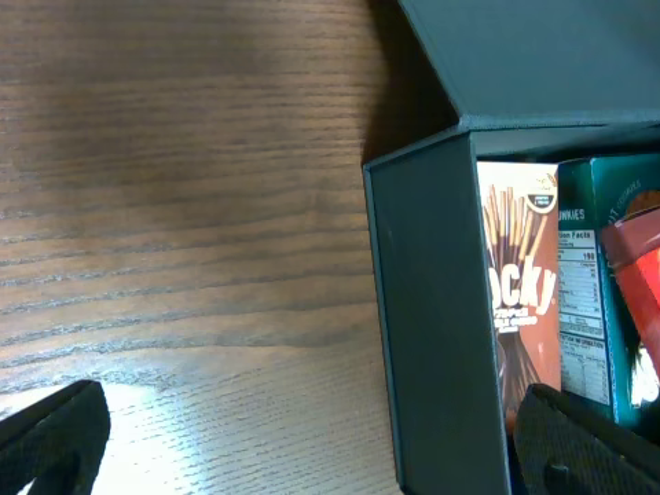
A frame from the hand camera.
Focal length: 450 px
Query: Would the hand remain short of the Pocky box at 517,184 following a 30 centimetres forward move along its axis? Reply YES or NO.
Result: NO
Query: left or right of the gripper, the teal box at 612,186?
Result: right
Query: Sideways distance, fingertips to the Pocky box at 517,184, in centimeters? No need to be exact.
Result: 11 centimetres to the right
Query: How far ahead, along the approach direction, is the teal box at 612,186 from the gripper fingers, in centimeters? No need to be exact.
Result: roughly 16 centimetres
